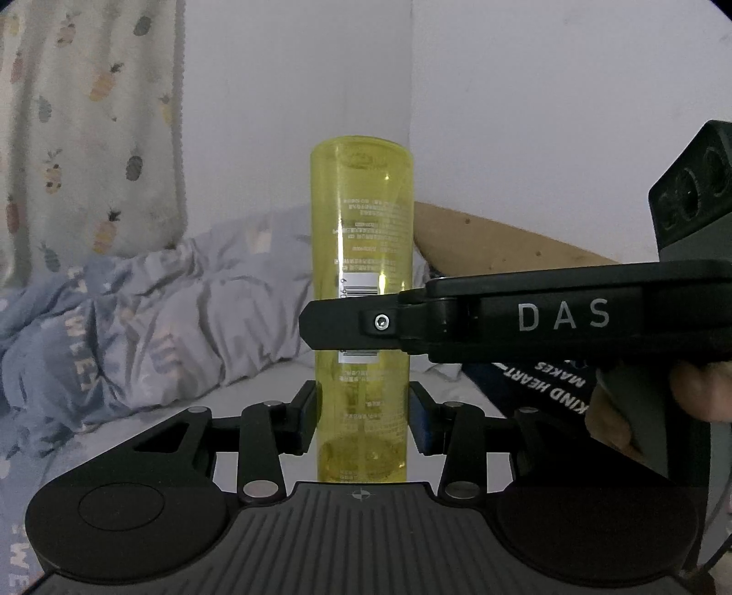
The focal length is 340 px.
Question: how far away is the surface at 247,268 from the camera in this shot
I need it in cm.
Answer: 101.0 centimetres.

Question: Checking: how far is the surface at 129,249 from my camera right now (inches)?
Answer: 40.3 inches.

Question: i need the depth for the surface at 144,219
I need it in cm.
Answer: 102.5 centimetres.

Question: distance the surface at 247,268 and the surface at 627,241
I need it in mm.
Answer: 1146 millimetres.

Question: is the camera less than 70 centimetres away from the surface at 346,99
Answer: No.

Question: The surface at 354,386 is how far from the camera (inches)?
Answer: 5.2 inches.

